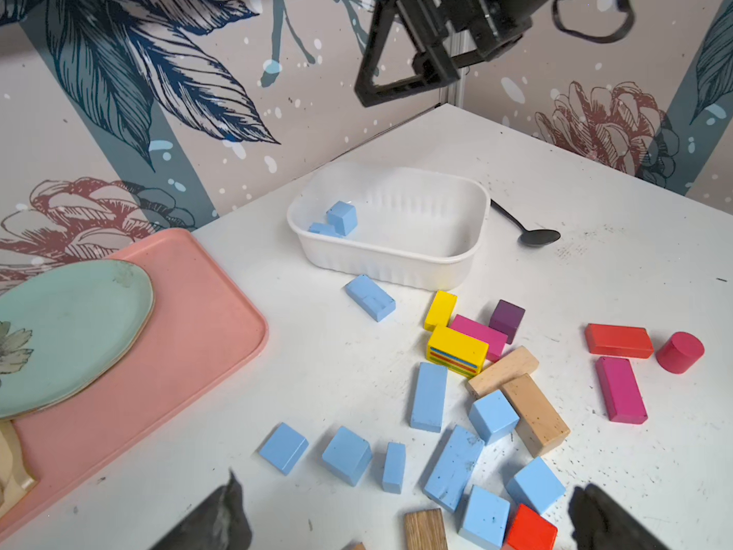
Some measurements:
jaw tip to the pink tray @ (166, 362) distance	378 millimetres
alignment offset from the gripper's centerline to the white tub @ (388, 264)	left 18 millimetres, down 65 millimetres
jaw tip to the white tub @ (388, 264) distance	337 millimetres
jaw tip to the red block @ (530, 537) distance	212 millimetres
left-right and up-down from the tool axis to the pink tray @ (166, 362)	left 254 millimetres, down 137 millimetres
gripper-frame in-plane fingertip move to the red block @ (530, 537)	right 91 millimetres, down 169 millimetres
